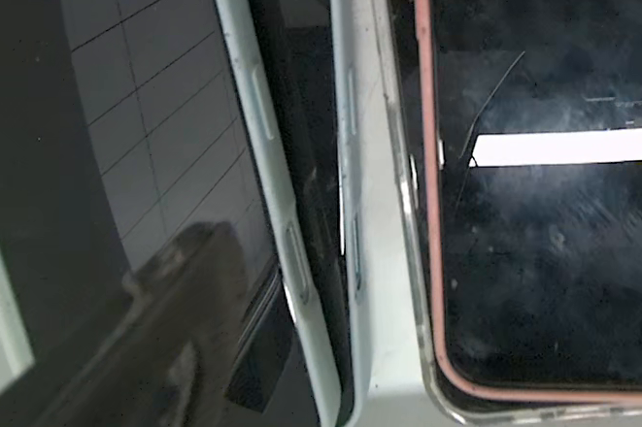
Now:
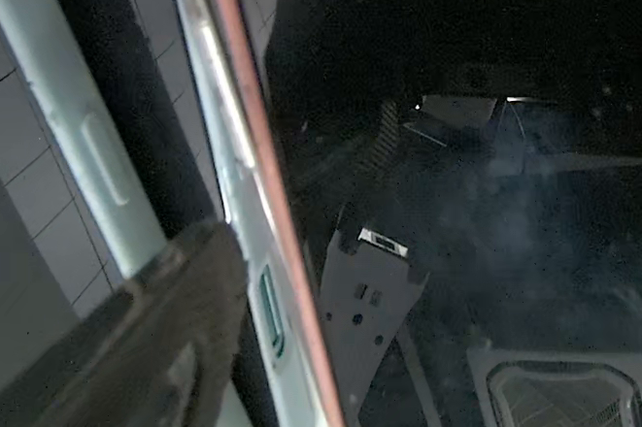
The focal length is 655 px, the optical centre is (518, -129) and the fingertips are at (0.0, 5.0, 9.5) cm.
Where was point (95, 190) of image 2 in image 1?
[255, 125]
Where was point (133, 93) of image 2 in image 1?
[276, 54]
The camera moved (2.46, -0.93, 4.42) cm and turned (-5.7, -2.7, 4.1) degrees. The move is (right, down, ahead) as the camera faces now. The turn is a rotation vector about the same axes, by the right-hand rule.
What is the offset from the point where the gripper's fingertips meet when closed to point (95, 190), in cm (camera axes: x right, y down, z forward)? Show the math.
Same point in image 1: (255, 125)
Lens distortion: small
With the camera's turn undone = (255, 125) rotated by (5.7, 2.7, -4.1) degrees = (314, 65)
Parallax in x = 314 - 95 = 219 px
Pixels from centre = 314 - 518 = -204 px
Depth = (focal length × move right - pixels from centre × move ahead) / parallax = (655 × 2.46 - (-204) × 4.42) / 219 = (1611.3 - (-901.68)) / 219 = 2512.98 / 219 = 11.5 cm
Right of the camera ≈ -7.5 cm
Down from the camera ≈ 5.3 cm
From the fingertips = (right, down, depth) - fingertips = (-7.5, 5.3, 11.5) - (0.0, 5.0, 9.5) = (-7.5, 0.3, 2.0) cm
Between the fingers? no
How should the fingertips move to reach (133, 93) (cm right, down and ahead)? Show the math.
Same point in image 1: (276, 54)
Lens distortion: small
With the camera's turn undone = (276, 54) rotated by (5.7, 2.7, -4.1) degrees = (326, -2)
Parallax in x = 326 - 133 = 193 px
Pixels from centre = 326 - 518 = -192 px
Depth = (focal length × move right - pixels from centre × move ahead) / parallax = (655 × 2.46 - (-192) × 4.42) / 193 = (1611.3 - (-848.64)) / 193 = 2459.94 / 193 = 12.7 cm
Right of the camera ≈ -7.5 cm
Down from the camera ≈ 4.1 cm
From the fingertips = (right, down, depth) - fingertips = (-7.5, 4.1, 12.7) - (0.0, 5.0, 9.5) = (-7.5, -0.9, 3.2) cm
Between the fingers? no
